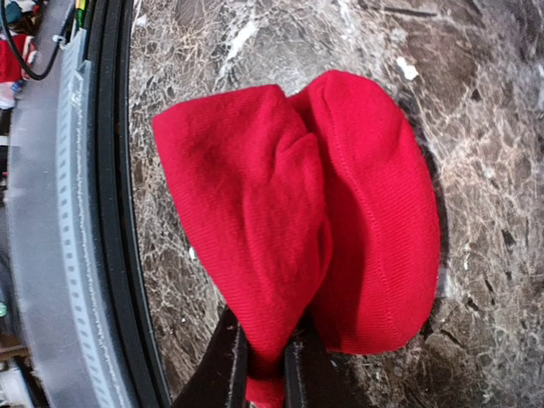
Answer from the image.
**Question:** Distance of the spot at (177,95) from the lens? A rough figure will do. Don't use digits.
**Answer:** Twelve centimetres.

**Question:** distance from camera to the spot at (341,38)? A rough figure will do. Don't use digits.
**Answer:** Eight centimetres.

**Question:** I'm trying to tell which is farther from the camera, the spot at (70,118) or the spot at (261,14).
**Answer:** The spot at (70,118).

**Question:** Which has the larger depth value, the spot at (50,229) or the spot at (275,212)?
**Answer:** The spot at (50,229).

